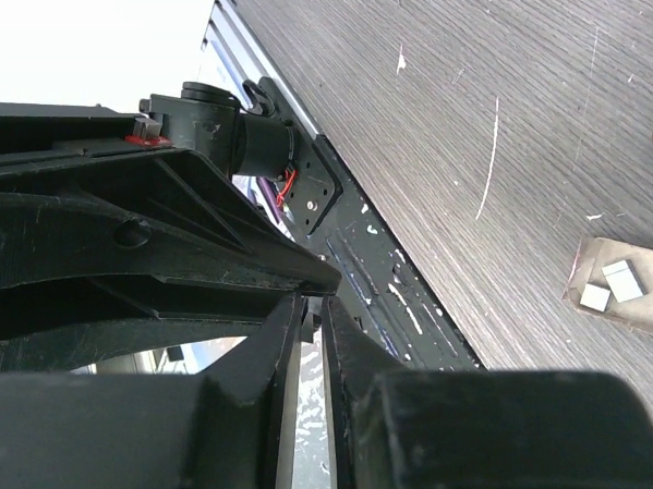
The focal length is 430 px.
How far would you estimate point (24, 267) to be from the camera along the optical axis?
94mm

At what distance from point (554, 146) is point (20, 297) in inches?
10.46

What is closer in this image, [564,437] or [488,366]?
[564,437]

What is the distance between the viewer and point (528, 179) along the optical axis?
264 mm

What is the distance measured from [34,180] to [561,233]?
0.25 m

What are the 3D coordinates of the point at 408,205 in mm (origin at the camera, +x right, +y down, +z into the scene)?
(64, -31, 340)

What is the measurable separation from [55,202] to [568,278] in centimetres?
25.2

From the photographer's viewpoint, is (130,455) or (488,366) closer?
(130,455)

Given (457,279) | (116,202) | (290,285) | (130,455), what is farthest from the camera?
(457,279)

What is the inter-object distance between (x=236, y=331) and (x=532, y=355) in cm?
19.9

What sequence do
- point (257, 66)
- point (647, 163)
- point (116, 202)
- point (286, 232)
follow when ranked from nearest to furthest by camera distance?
1. point (116, 202)
2. point (647, 163)
3. point (286, 232)
4. point (257, 66)

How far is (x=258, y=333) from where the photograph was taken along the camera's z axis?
104 mm

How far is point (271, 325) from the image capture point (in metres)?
0.11

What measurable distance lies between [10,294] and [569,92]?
0.909 ft

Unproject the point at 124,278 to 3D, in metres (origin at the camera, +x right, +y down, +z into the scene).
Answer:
(-0.064, 0.011, 0.133)

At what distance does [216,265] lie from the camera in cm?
13.0

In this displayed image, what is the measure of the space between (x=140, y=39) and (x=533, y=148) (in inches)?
22.74

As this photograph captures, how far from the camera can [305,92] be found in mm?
448

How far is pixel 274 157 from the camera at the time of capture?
0.43m

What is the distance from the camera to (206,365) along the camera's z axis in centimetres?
66.5

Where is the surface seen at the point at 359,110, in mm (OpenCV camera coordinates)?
(29, -119, 383)

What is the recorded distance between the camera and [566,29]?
0.24 m

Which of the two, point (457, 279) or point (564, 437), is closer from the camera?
point (564, 437)
